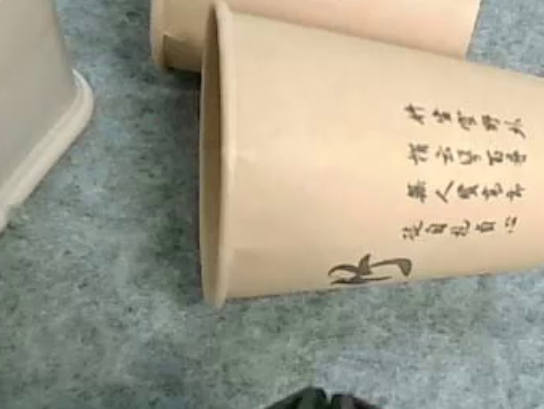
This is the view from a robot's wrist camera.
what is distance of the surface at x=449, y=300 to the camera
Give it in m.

0.201

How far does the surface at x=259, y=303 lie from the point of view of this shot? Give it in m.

0.199

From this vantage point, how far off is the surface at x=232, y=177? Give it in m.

0.147

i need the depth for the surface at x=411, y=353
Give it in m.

0.190

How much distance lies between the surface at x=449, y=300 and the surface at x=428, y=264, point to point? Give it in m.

0.032

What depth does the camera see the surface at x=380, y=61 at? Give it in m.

0.168

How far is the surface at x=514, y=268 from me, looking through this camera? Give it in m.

0.187

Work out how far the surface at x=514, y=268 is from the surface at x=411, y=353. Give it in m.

0.036

